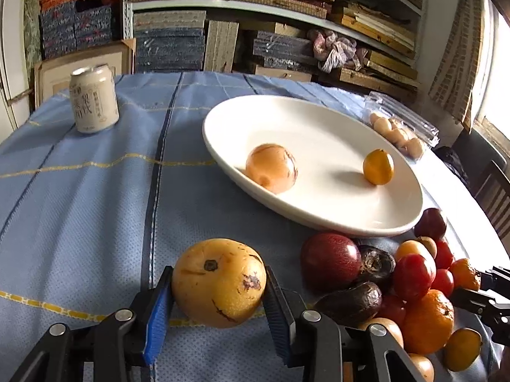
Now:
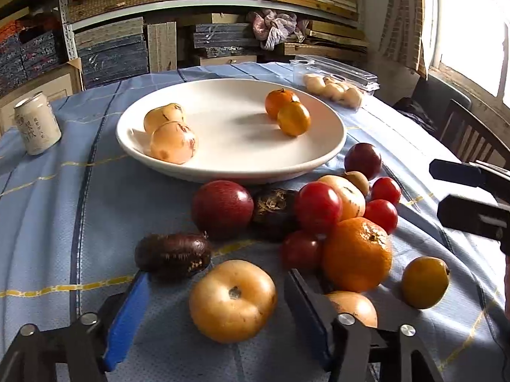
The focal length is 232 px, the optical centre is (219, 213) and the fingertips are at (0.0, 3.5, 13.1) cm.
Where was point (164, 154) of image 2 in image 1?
[265, 180]
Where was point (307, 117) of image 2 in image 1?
[392, 171]
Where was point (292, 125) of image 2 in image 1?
[378, 174]
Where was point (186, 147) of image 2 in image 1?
[290, 179]
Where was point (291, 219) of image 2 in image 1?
[383, 282]
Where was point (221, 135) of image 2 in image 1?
[310, 167]
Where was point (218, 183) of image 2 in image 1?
[335, 237]
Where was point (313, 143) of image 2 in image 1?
[392, 198]
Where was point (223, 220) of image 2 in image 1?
[336, 275]
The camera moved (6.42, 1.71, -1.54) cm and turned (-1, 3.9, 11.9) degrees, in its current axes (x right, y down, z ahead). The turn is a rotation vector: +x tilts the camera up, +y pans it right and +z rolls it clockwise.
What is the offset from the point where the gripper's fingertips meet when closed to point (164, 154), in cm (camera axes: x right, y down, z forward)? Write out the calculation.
Match in image 1: (265, 180)
Lens distortion: small
With the camera's turn undone = (265, 180) rotated by (1, -3.9, -11.9) degrees = (241, 169)
Shift in x = 241 - 164 = 77 px
Pixels from centre = 241 - 219 = 22 px
Depth = (focal length * move right - pixels from centre * move ahead) / shift = (232 * 6.42 - 22 * (-1.54)) / 77 = (1489.44 - (-33.88)) / 77 = 1523.32 / 77 = 19.8 cm
Right of the camera: about -4.9 cm
Down from the camera: about -5.3 cm
Offset = (right, down, depth) - fingertips = (-4.9, -5.3, 19.8) - (0.0, 3.5, 13.1) = (-4.9, -8.8, 6.7) cm
Between the fingers? no
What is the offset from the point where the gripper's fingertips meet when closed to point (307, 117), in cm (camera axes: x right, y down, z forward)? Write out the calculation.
Match in image 1: (392, 171)
Lens distortion: too large to triangulate
Depth by eye: about 22.5 cm
Right of the camera: about 9.7 cm
Down from the camera: about -10.6 cm
Offset = (right, down, depth) - fingertips = (9.7, -10.6, 22.5) - (0.0, 3.5, 13.1) = (9.7, -14.1, 9.4) cm
Between the fingers? no
